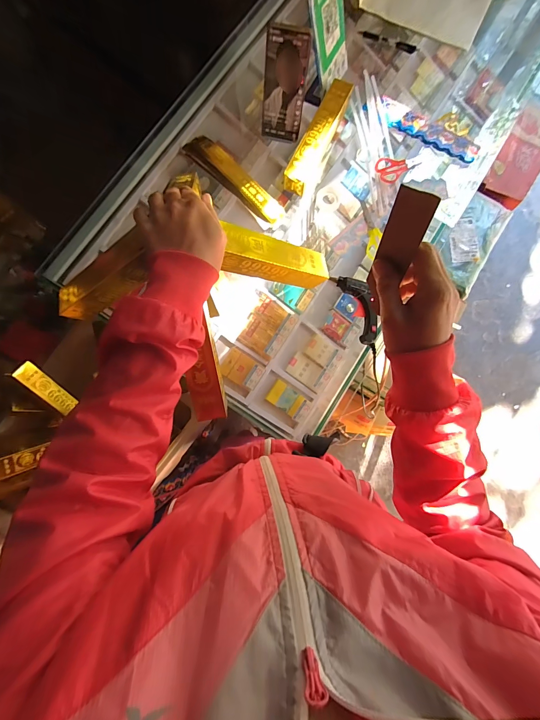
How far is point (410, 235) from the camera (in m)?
0.27
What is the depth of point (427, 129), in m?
0.62
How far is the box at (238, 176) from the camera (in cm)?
60.0
